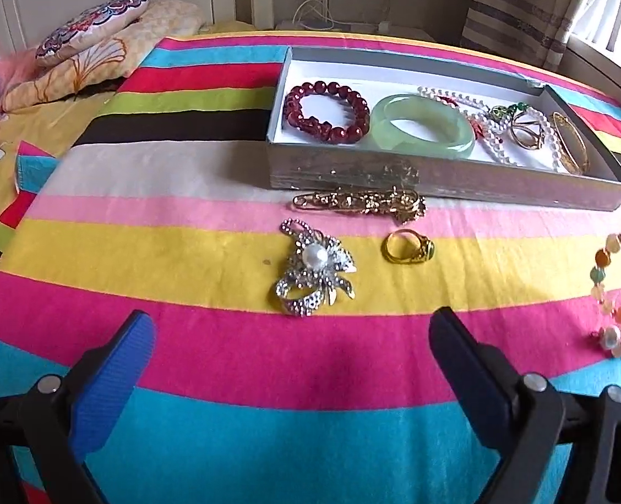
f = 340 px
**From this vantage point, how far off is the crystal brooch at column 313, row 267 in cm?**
15.3 cm

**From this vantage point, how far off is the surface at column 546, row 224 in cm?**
19.0 cm

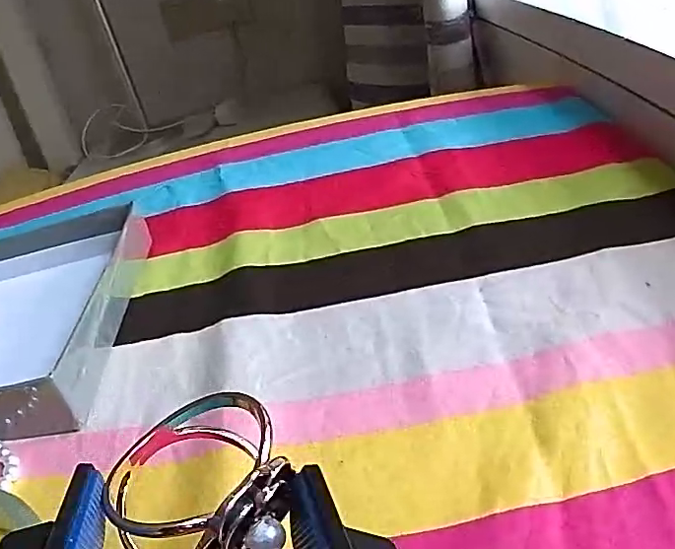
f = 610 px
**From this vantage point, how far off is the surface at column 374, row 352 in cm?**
25.4 cm

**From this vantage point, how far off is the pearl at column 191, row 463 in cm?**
21.5 cm

